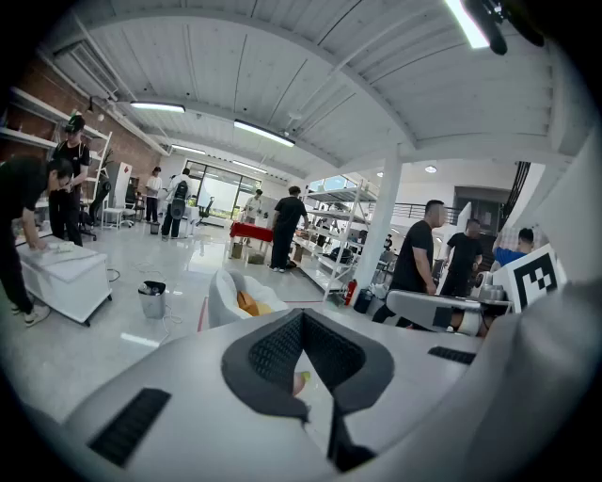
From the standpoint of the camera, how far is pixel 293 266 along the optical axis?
131.80 inches

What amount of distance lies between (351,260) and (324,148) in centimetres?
252.6

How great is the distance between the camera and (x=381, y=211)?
2.12 m

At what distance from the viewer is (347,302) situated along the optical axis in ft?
7.21

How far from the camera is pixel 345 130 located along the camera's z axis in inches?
82.46

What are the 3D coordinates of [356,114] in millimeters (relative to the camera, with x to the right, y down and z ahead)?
(833, -1905, 1637)

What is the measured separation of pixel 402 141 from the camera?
1812 mm

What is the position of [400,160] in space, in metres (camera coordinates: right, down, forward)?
(1.755, -1.418, 2.007)

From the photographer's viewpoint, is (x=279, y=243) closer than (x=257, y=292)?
No

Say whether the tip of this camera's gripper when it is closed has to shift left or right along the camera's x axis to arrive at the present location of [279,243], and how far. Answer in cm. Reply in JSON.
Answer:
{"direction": "left", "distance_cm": 41.3}

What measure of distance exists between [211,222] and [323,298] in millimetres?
5345

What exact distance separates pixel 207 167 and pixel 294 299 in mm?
5811

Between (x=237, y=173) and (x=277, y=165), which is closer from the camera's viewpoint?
(x=277, y=165)

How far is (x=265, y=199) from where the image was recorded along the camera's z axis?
5.82m

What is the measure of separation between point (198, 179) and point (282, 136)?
177.77 inches

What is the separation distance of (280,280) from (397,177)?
276.3 cm

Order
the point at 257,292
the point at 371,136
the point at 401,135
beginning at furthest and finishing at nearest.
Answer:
the point at 371,136, the point at 401,135, the point at 257,292

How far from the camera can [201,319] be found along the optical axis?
1.09m

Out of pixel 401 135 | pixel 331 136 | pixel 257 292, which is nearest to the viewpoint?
pixel 257 292

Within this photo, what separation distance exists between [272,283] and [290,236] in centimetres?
95.9

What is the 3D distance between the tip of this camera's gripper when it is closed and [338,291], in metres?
2.42

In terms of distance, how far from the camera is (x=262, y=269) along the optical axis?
275.7 centimetres

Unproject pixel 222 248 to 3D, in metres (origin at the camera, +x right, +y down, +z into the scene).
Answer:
(-1.954, 0.181, 3.292)

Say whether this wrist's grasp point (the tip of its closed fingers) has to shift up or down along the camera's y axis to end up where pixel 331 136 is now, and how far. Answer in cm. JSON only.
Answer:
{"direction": "up", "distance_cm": 210.6}

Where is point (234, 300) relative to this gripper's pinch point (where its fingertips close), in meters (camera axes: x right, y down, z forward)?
(-0.462, 0.361, 0.777)

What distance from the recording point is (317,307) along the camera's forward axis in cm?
193.5

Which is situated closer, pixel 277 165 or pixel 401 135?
pixel 401 135
